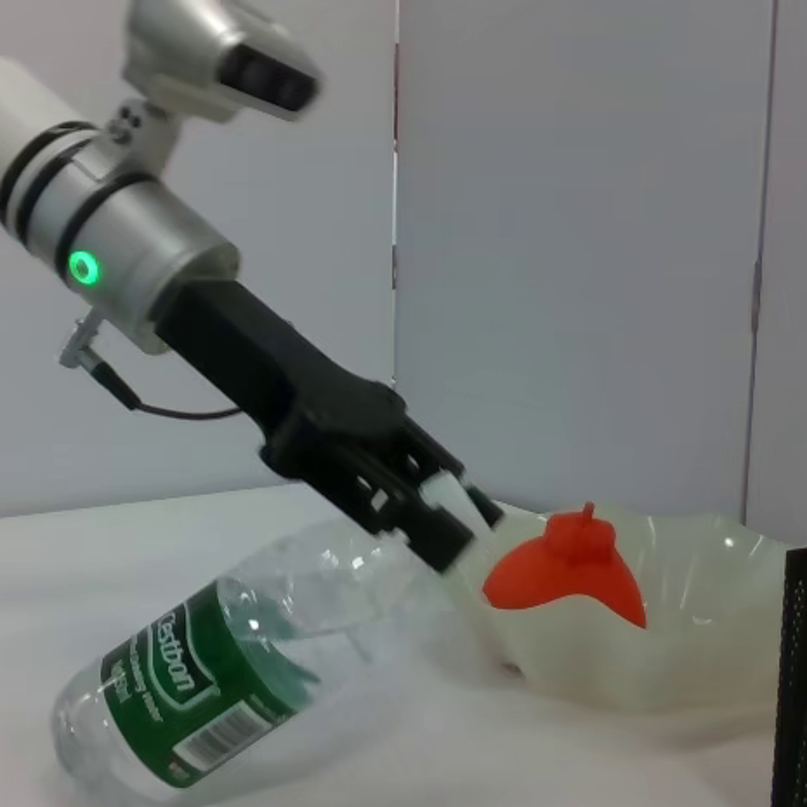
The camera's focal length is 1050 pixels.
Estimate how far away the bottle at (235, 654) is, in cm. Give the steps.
Physical size ≈ 5.7 cm
Opposite edges: (194, 594), (282, 723)
Size in pixels = √((282 - 194)² + (723 - 594)²) = 156 px
Distance = focal length × physical size / size in pixels = 1050 × 5.7 / 156 = 38.4 cm
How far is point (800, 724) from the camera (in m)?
0.377
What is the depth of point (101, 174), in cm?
42.0
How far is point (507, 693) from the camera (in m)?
0.529
